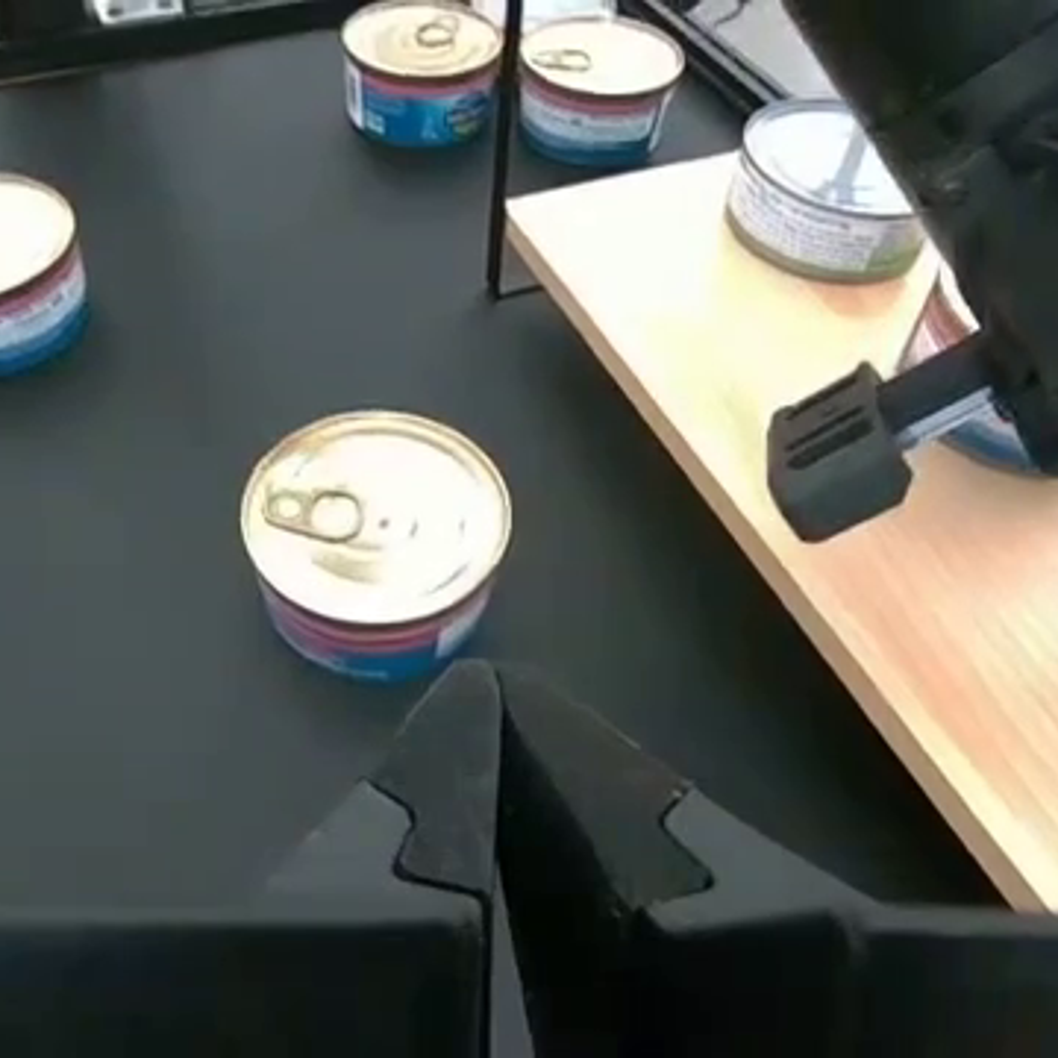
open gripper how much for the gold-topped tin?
8.1 centimetres

